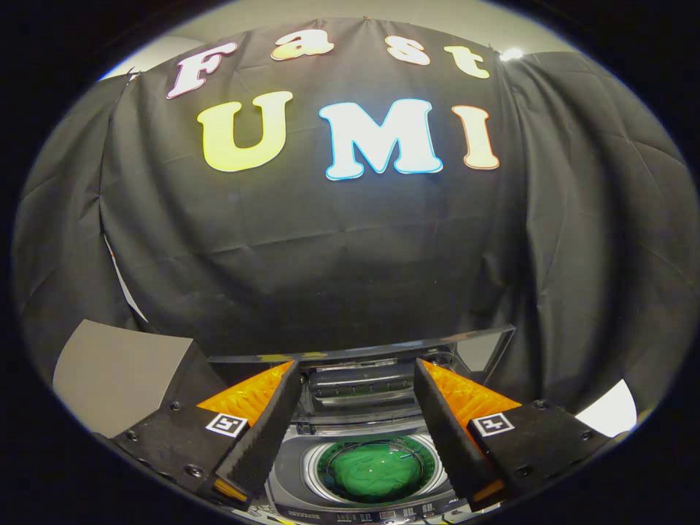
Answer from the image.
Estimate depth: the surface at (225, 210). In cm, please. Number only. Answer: 68.0
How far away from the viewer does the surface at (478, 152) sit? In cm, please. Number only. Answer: 67.1
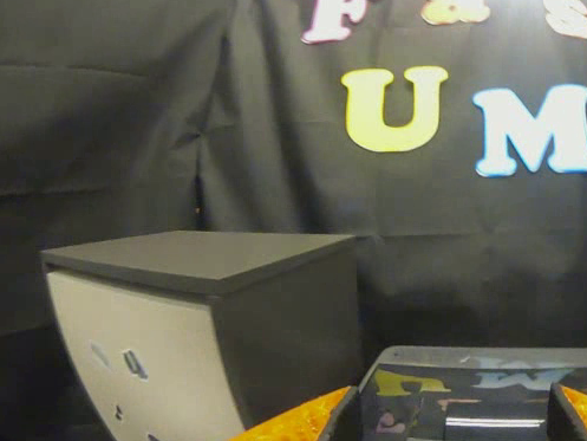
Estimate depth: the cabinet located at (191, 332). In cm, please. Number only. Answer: 30.4
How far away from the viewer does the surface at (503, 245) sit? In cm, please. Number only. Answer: 92.4
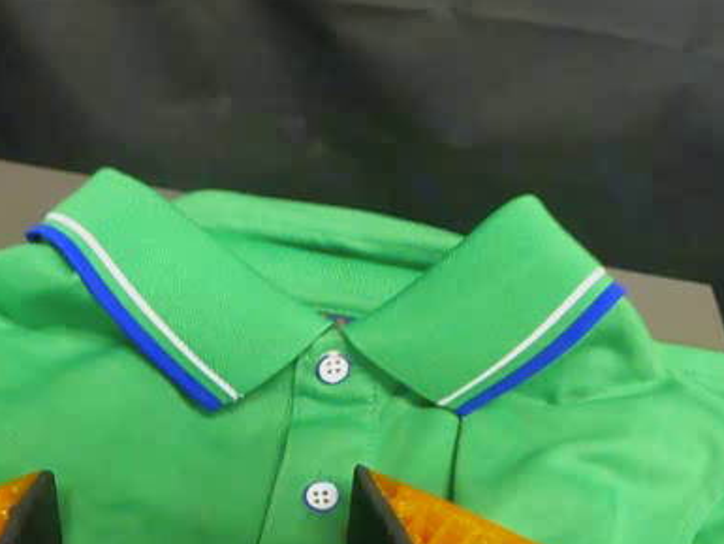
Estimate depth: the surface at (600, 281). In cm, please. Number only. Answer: 16.4
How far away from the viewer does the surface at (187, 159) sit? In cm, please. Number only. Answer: 77.2
